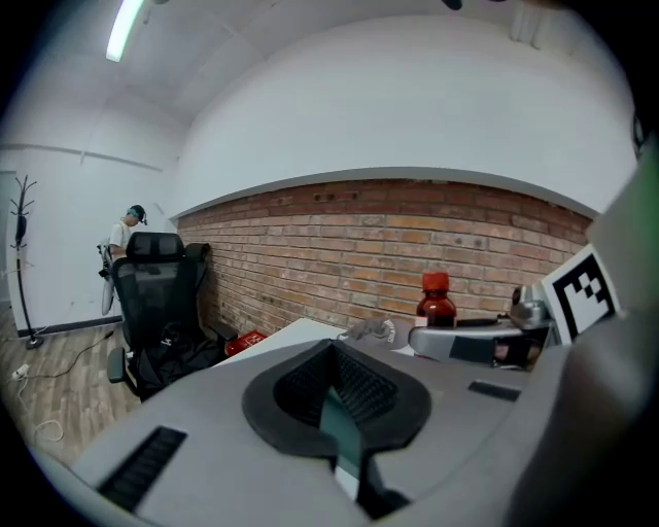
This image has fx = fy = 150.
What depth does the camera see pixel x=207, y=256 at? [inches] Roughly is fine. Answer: 49
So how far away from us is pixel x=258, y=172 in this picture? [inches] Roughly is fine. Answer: 29
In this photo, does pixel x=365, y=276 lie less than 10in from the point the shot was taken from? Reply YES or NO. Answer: NO
